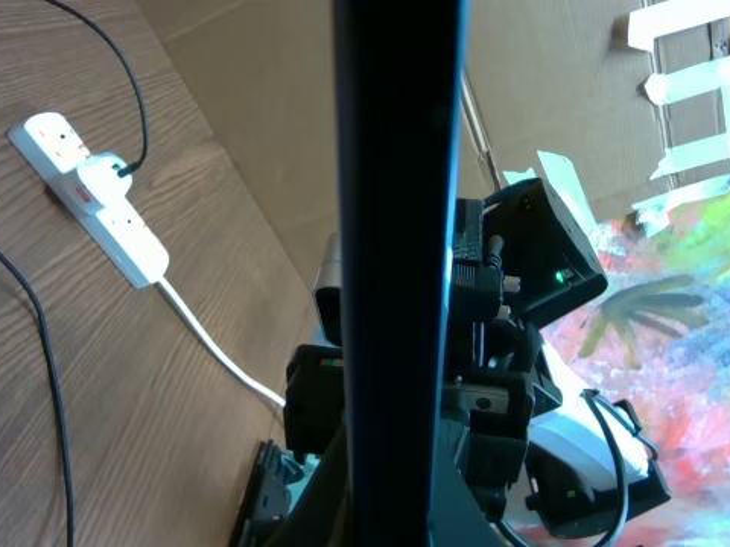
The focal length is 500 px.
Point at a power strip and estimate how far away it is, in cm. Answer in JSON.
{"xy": [82, 180], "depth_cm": 49.0}
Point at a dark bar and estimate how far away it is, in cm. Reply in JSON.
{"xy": [397, 38], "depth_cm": 4.2}
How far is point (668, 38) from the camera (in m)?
0.796
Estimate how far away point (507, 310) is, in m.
0.261
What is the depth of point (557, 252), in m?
0.237
